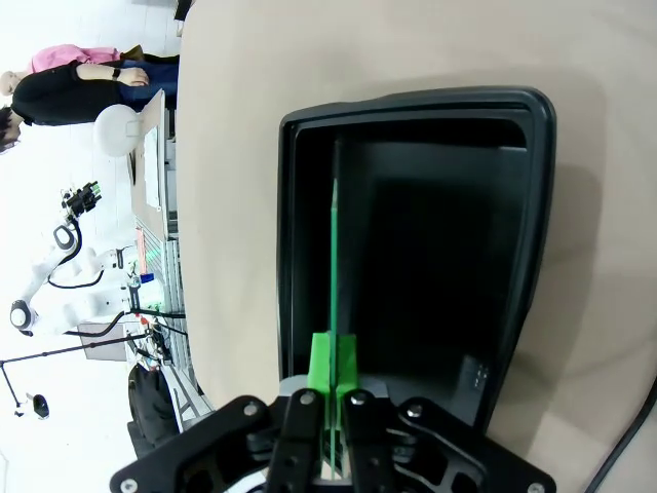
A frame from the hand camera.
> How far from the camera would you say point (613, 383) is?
93 millimetres
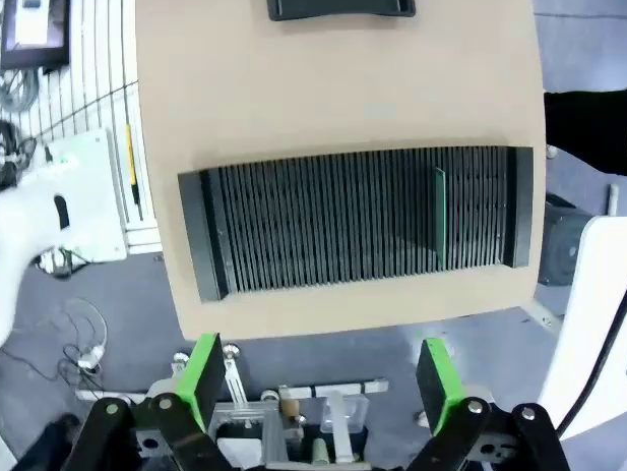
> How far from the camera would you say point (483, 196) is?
478 millimetres
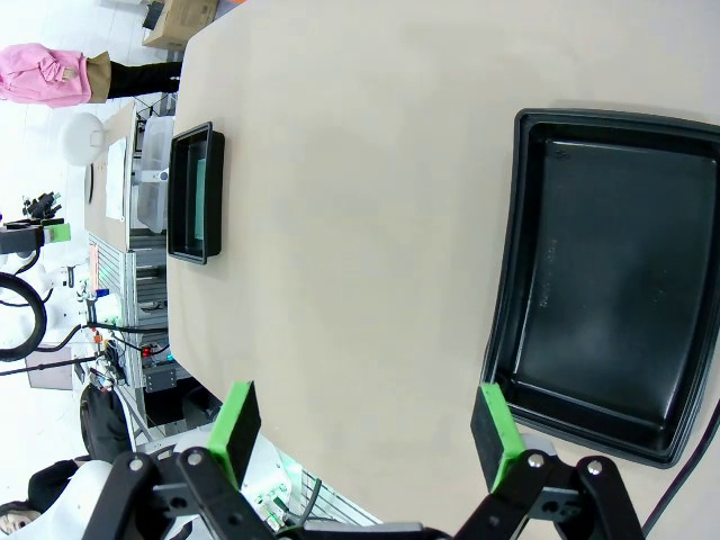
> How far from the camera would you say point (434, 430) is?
312 millimetres
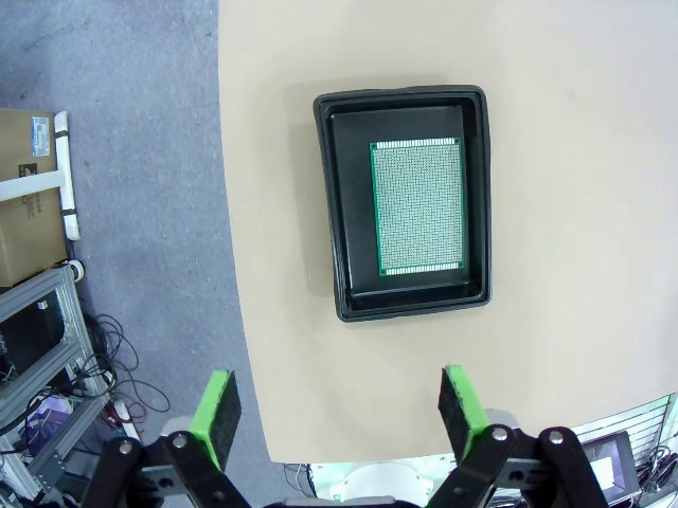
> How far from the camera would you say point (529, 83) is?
297 millimetres
